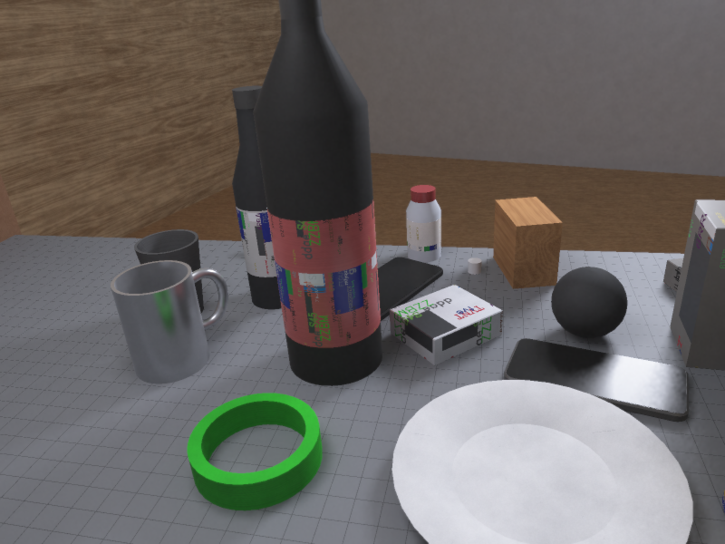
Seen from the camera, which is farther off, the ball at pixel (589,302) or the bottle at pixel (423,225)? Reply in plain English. The more distant is the bottle.
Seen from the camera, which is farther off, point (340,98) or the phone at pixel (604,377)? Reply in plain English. The more distant is the phone at pixel (604,377).
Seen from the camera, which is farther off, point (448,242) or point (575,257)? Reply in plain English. The more distant is point (448,242).
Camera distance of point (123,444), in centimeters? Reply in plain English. About 45.8cm from the camera.
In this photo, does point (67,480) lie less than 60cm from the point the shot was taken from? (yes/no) Yes.
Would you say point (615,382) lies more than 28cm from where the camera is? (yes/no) Yes.
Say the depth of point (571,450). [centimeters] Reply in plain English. Looks like 41.7cm.
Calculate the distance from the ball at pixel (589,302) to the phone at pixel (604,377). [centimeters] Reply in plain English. It comes to 6.8cm.
